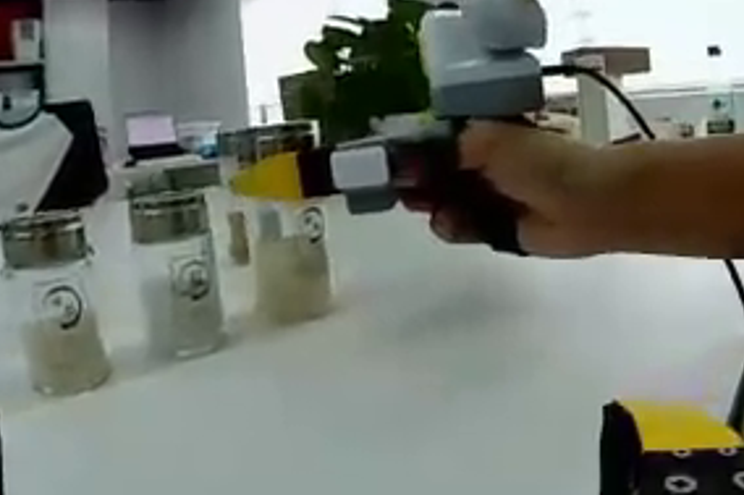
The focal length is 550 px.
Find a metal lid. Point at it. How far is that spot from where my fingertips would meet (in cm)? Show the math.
Where the fingertips would meet: at (294, 384), depth ≈ 12.4 cm
Metal lid: at (168, 216), depth ≈ 28.4 cm
Ahead = object depth - fingertip depth = 28.4 - 12.4 = 16.0 cm
Right of the fingertips ≈ -6.9 cm
Down from the fingertips ≈ -2.8 cm
Distance = √(ahead² + right² + down²) = √(16.0² + (-6.9)² + (-2.8)²) = 17.6 cm
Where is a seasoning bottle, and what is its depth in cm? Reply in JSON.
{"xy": [45, 252], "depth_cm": 23.8}
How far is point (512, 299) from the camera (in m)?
0.322
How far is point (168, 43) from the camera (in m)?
5.633
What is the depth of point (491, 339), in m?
0.269
